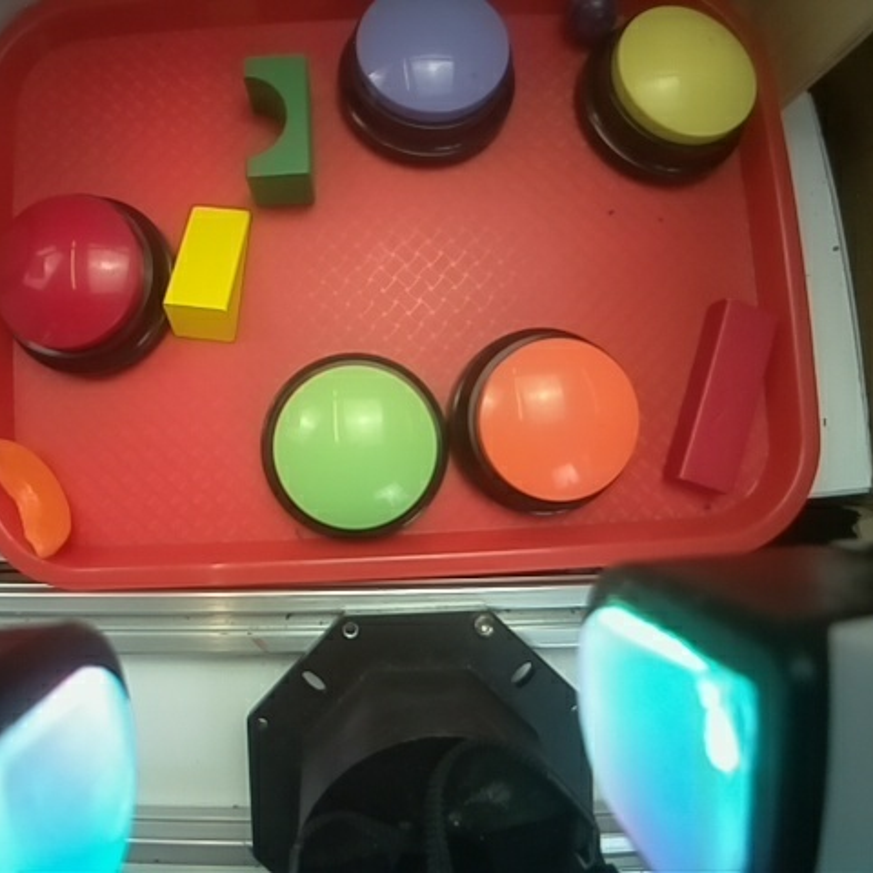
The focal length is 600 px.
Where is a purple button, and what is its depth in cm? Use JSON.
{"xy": [431, 68], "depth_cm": 30.0}
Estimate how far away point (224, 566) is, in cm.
31.0
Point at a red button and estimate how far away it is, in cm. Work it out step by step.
Pixel: (75, 277)
Edges: (80, 195), (80, 370)
Size in the image = 370 - 195 = 175 px
True size ≈ 9.0 cm
Depth = focal length * true size / size in the image = 600 * 9.0 / 175 = 30.9 cm
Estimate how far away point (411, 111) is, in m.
0.306
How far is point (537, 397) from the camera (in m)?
0.294
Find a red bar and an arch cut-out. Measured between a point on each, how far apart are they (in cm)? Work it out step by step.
Red bar: pixel (722, 393), depth ≈ 32.3 cm
Arch cut-out: pixel (295, 133), depth ≈ 30.9 cm
Difference in the image plane ≈ 27.0 cm
Depth difference = 32.3 - 30.9 = 1.4 cm
Distance = sqrt(difference in the image plane^2 + depth difference^2) = sqrt(27.0^2 + 1.4^2) = 27.0 cm
